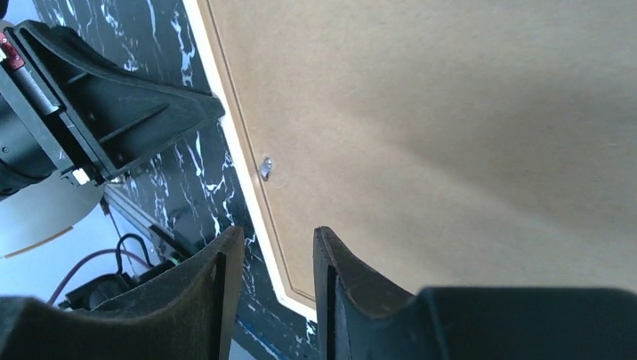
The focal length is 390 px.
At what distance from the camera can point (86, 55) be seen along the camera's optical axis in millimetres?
244

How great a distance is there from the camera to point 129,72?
0.248 m

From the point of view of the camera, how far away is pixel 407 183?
0.640ft

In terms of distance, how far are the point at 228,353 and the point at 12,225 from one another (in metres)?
0.438

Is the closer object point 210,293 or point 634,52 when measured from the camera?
point 210,293

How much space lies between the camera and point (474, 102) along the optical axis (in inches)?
6.20

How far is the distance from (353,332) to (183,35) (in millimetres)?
285

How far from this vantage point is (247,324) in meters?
0.461

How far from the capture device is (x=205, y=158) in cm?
35.1

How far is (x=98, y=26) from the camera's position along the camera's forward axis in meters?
0.394

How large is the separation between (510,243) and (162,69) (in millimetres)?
303

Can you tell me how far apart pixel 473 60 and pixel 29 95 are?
0.236 meters

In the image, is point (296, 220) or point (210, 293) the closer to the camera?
point (210, 293)

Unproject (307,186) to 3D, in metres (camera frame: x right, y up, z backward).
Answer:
(-0.008, -0.004, -0.251)

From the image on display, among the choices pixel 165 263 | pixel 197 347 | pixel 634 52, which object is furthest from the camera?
pixel 165 263

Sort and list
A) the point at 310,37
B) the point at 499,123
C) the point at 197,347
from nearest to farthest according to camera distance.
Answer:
1. the point at 197,347
2. the point at 499,123
3. the point at 310,37

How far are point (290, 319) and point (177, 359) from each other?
319 mm

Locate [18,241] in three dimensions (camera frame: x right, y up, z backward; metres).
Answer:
(-0.355, -0.072, -0.430)

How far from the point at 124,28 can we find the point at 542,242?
14.78 inches

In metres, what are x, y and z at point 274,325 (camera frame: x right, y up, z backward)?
(-0.047, -0.155, -0.404)

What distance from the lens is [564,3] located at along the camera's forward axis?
12.8cm

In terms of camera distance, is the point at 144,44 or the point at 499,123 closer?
the point at 499,123

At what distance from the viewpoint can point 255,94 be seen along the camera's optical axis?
24.9 centimetres
